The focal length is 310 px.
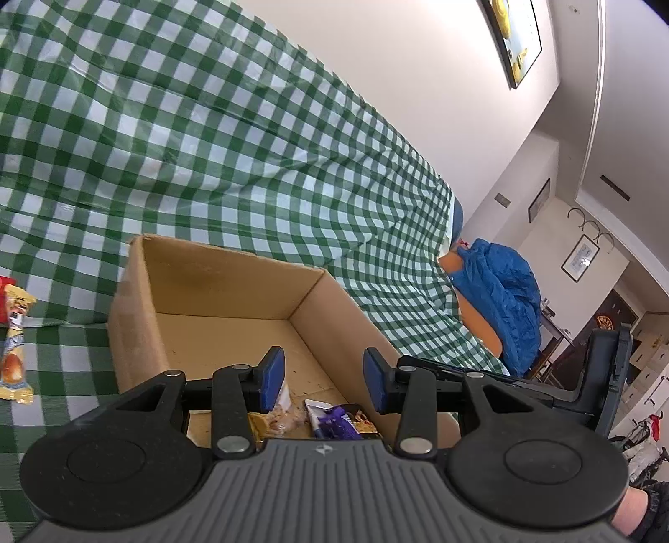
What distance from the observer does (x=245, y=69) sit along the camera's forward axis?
1.511 feet

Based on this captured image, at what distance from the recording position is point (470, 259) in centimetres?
132.8

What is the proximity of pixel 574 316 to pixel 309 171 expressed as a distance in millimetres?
4515

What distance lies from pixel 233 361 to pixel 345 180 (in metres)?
0.571

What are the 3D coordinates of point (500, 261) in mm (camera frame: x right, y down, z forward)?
(751, -78, 1194)

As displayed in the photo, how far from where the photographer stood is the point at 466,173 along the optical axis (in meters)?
1.573

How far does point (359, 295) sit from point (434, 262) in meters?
0.648

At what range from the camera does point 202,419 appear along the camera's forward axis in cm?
25.0

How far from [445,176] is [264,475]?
1602mm

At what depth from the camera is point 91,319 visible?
279 millimetres

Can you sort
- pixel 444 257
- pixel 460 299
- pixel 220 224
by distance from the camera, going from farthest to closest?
pixel 444 257 > pixel 460 299 > pixel 220 224

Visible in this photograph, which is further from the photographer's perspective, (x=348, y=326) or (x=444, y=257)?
(x=444, y=257)

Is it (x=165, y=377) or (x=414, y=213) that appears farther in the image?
(x=414, y=213)

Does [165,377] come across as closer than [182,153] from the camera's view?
Yes

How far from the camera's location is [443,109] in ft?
3.523

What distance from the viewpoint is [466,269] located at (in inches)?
51.34

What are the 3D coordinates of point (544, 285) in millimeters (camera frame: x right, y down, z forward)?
(3089, 77, 3629)

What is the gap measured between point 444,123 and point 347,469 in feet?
4.561

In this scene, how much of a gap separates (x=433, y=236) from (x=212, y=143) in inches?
41.67

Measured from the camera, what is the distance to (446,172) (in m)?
1.412

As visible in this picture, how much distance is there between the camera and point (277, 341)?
1.417ft

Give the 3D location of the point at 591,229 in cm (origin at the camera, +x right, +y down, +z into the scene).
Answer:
(384.4, -72.9, 326.0)

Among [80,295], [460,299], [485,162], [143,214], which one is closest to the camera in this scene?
[80,295]
